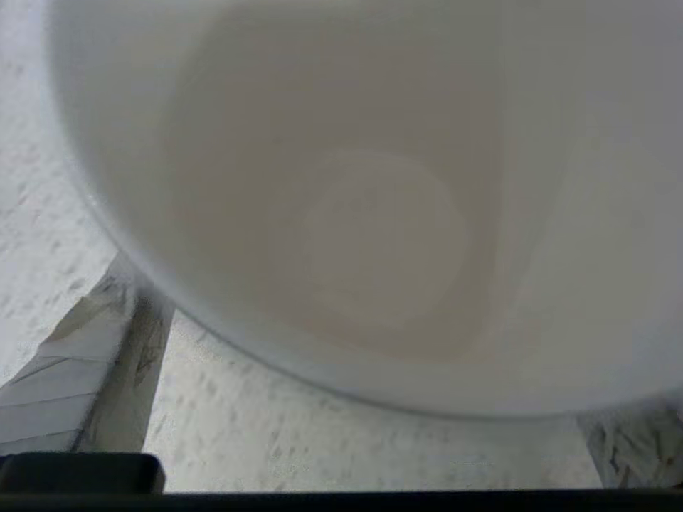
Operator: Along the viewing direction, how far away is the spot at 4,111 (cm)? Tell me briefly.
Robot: Relative to the camera, the spot at 4,111 sits at a depth of 13.4 centimeters.
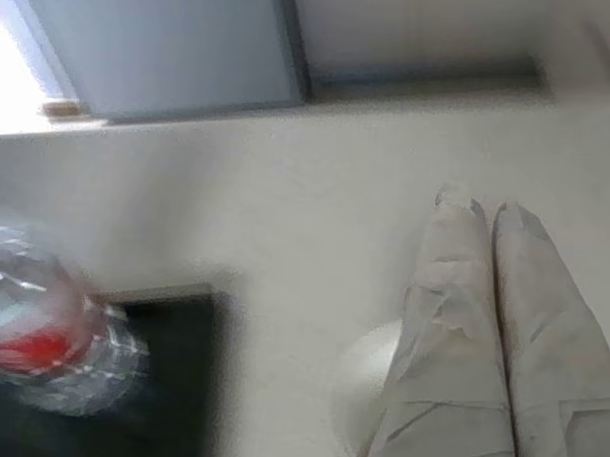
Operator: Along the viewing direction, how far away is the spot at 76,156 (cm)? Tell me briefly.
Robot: Relative to the camera, the spot at 76,156 sits at a depth of 58.5 centimeters.
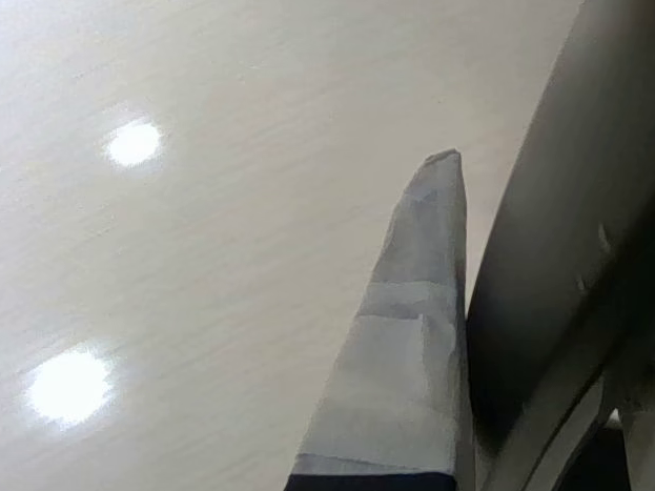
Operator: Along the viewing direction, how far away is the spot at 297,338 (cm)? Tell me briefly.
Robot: Relative to the camera, the spot at 297,338 sits at a depth of 34.8 centimeters.
